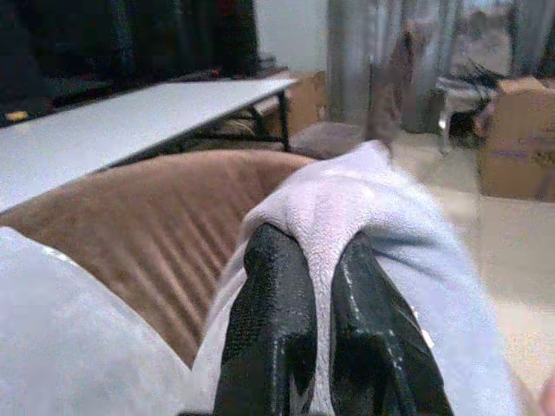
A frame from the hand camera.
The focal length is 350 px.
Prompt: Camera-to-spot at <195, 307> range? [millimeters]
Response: 579 mm

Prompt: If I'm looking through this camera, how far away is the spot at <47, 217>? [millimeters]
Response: 506 mm

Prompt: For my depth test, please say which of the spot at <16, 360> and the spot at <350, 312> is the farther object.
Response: The spot at <16, 360>

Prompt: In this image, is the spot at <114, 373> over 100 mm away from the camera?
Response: Yes

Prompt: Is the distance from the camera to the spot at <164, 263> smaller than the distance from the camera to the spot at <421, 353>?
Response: No

